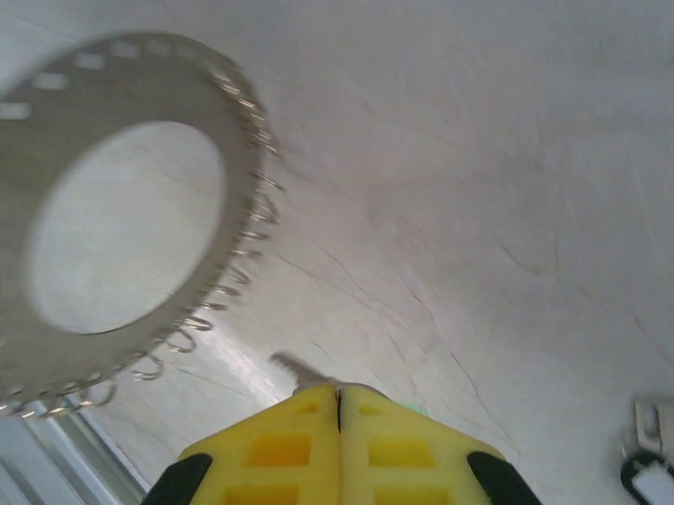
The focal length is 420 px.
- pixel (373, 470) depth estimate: 2.4 in
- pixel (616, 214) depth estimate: 8.0 in
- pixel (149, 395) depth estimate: 9.9 in
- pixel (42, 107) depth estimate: 11.5 in
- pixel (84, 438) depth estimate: 10.2 in
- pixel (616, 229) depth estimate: 7.9 in
